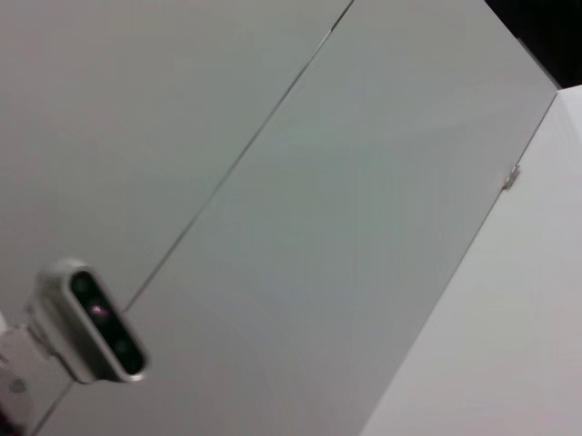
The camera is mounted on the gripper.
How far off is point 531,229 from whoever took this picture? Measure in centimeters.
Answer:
It's roughly 87.5 cm from the lens.
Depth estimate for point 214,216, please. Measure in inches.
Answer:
About 28.9 in.
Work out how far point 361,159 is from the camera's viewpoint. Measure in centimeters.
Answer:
The depth is 82.6 cm.
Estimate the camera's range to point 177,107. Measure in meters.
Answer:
About 0.700 m from the camera.
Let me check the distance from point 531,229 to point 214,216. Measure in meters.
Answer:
My estimate is 0.501 m.
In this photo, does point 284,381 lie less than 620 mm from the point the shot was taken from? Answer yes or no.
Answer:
No.
